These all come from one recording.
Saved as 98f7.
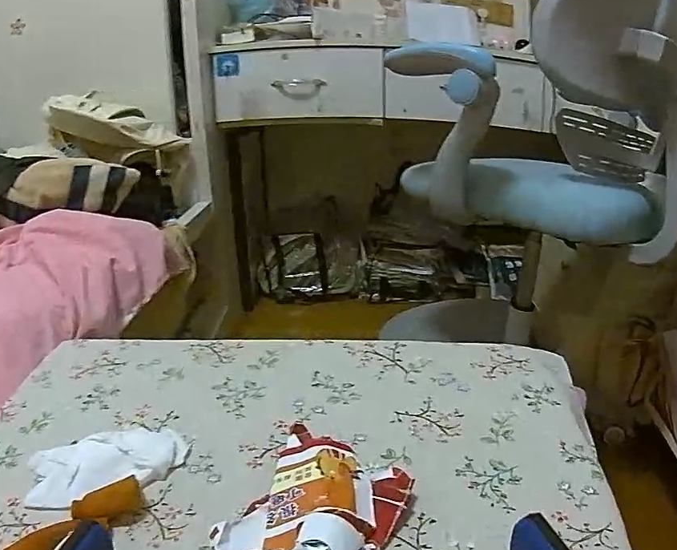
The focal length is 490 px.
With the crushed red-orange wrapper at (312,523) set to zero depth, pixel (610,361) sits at sixty-six centimetres.
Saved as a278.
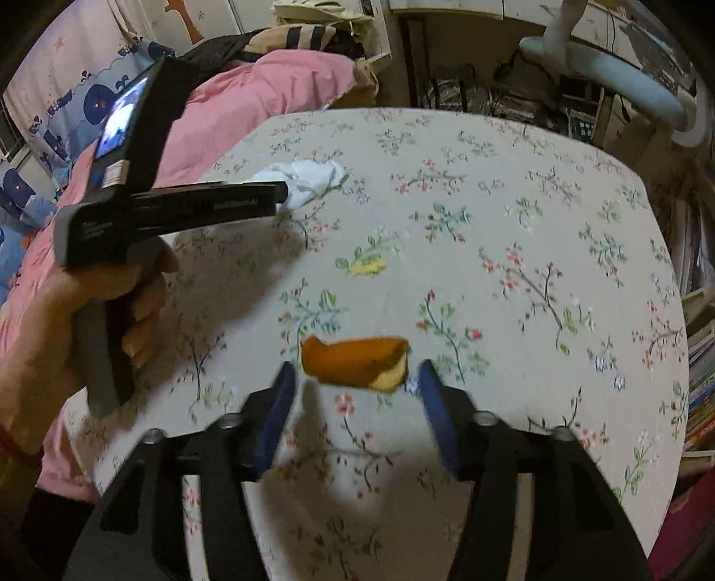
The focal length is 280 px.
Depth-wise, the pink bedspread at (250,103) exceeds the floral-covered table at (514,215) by nineteen centimetres.
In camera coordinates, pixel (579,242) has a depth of fourteen centimetres.
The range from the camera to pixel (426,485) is ten centimetres.
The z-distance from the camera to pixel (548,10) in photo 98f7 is fifty-two centimetres.
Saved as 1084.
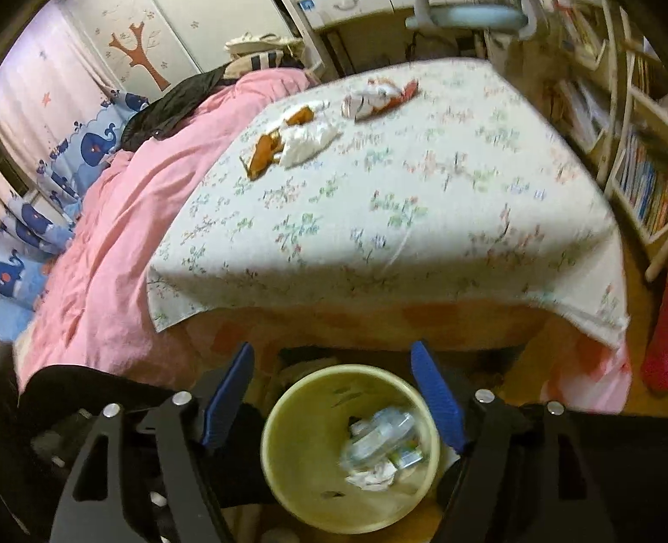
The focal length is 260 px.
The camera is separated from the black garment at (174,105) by seventy-four centimetres.
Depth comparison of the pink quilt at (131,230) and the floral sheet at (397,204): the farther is the pink quilt.
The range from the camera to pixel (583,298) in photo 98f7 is ninety-seven centimetres.
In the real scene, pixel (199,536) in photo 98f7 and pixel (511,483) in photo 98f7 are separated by twenty-one centimetres, point to point.
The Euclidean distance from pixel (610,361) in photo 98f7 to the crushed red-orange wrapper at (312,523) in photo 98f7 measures eighty-eight centimetres.
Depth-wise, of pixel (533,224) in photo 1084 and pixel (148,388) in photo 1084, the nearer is pixel (533,224) in photo 1084.
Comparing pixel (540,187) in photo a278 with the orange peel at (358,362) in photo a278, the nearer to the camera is the orange peel at (358,362) in photo a278.
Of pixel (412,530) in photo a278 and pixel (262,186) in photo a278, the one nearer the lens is pixel (412,530) in photo a278.
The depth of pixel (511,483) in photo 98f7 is thirty centimetres.
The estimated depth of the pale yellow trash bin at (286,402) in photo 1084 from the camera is thirty-one centimetres.
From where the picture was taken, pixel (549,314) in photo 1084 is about twenty-one centimetres away.
